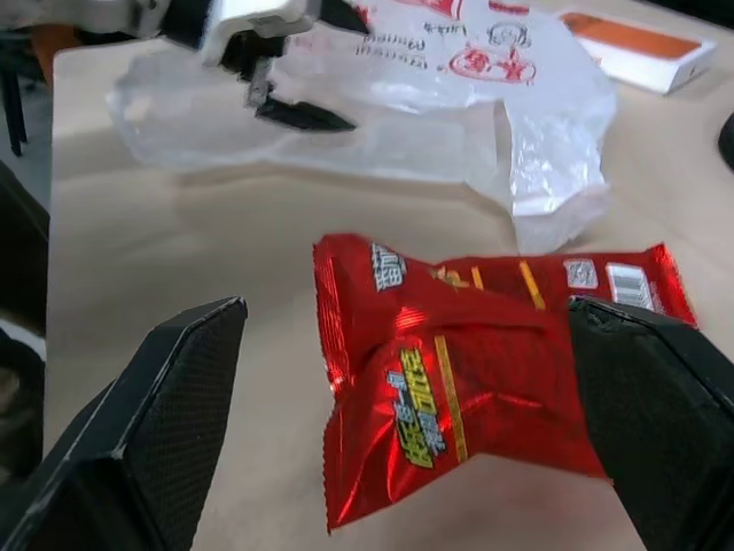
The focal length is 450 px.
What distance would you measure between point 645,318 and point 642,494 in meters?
0.029

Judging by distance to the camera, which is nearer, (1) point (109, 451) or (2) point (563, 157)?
(1) point (109, 451)

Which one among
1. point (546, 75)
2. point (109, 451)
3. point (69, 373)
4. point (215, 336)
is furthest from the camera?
point (546, 75)

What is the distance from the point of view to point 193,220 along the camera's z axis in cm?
30.2

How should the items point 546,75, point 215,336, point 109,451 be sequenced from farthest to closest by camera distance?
point 546,75
point 215,336
point 109,451

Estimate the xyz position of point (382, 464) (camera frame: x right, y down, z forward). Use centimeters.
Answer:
(0.7, 5.8, 13.9)

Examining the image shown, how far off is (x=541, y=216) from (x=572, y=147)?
0.167 feet

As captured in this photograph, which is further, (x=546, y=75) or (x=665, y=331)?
(x=546, y=75)

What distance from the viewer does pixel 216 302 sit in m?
0.095

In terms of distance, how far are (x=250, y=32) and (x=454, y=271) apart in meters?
0.180

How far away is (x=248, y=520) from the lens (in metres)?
0.166

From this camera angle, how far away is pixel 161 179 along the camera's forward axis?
32.9cm

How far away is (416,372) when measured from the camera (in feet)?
0.505

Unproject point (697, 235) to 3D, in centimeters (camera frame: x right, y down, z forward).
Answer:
(21.4, -2.5, 28.4)

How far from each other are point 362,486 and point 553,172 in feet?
0.685

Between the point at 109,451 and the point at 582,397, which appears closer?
the point at 109,451

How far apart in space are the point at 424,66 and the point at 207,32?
0.156 meters

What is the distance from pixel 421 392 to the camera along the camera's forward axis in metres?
0.149

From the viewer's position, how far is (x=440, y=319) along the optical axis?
6.56 inches

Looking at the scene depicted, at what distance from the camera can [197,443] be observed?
0.072 meters

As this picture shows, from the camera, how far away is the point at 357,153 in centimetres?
32.5

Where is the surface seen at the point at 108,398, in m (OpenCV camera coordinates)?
(-0.035, 0.017, 0.062)
